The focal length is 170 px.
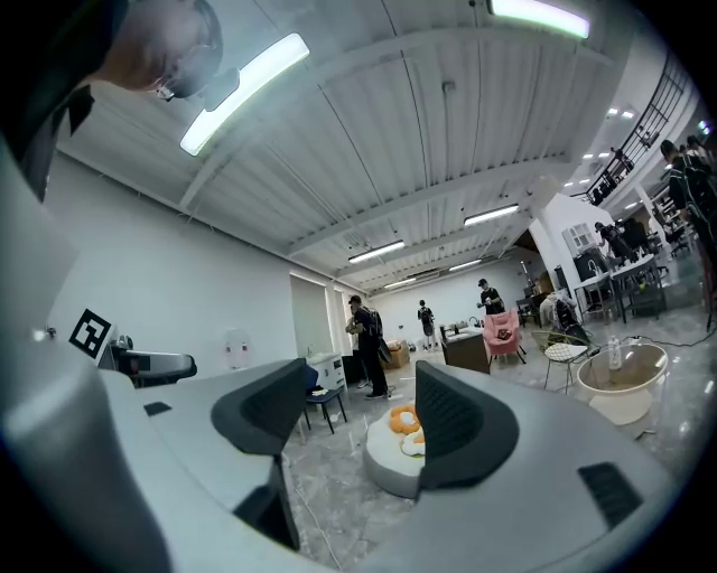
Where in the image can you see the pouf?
[387, 469]

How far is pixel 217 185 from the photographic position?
1514 mm

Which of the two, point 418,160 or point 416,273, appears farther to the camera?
point 416,273

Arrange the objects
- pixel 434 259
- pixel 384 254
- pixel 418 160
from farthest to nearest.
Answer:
pixel 434 259, pixel 384 254, pixel 418 160

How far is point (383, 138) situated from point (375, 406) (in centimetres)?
333.8

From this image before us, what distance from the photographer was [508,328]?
2.34m

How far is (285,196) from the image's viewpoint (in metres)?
2.00

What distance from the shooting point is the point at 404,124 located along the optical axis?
1.34 metres

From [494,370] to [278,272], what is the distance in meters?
4.03

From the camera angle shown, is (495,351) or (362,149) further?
(495,351)

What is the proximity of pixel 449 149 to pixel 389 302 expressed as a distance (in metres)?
4.24

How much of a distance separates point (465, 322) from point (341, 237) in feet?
13.61

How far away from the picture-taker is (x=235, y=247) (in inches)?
87.70

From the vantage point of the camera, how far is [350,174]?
188.2 cm

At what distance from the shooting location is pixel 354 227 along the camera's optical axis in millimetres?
2590

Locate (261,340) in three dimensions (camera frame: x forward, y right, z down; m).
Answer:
(2.199, -1.442, 0.896)

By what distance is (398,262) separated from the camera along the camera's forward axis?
4.53m

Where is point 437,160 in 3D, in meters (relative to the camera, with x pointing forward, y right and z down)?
(1.815, 1.000, -1.545)
